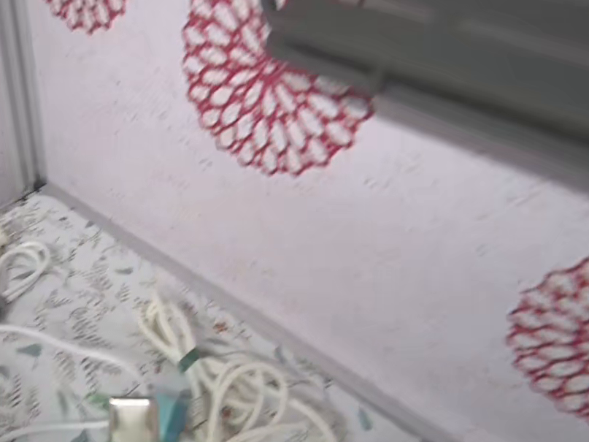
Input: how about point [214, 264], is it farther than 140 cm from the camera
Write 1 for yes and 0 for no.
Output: 0
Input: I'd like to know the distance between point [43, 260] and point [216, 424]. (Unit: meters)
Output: 0.33 m
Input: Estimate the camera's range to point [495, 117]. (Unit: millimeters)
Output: 349 mm
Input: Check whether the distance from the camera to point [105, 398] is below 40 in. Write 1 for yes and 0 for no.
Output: 1
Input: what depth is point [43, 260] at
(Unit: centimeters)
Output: 61 cm
